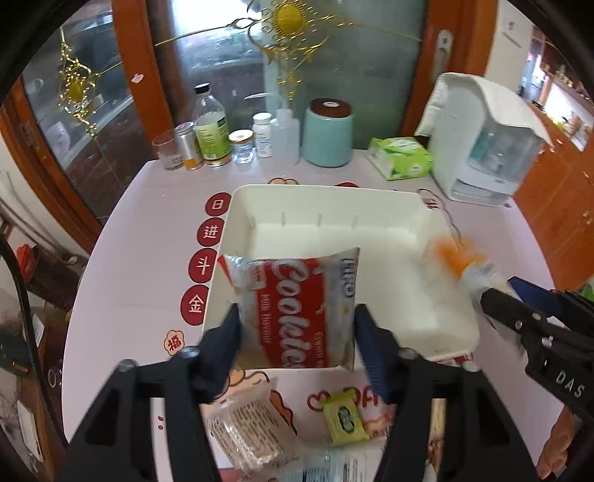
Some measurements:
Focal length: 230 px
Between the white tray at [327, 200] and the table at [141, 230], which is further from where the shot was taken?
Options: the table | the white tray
the table
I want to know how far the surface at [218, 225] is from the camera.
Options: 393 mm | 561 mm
393 mm
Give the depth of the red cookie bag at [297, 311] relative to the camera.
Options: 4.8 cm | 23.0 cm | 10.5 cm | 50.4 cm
10.5 cm
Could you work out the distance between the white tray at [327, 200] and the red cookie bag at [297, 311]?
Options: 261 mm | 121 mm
261 mm
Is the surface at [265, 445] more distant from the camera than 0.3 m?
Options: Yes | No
No
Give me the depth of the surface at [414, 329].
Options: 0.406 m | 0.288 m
0.288 m
